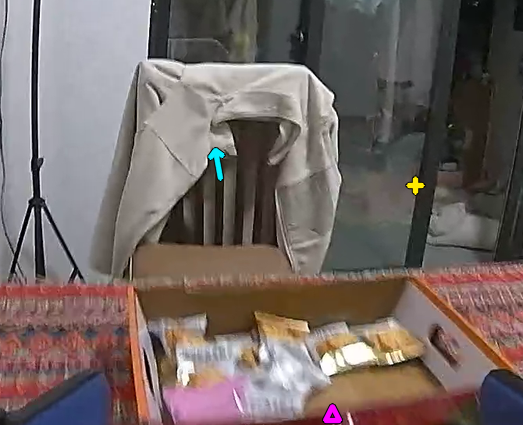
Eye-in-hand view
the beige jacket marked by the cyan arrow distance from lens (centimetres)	138
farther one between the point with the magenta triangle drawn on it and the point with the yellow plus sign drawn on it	point with the yellow plus sign drawn on it
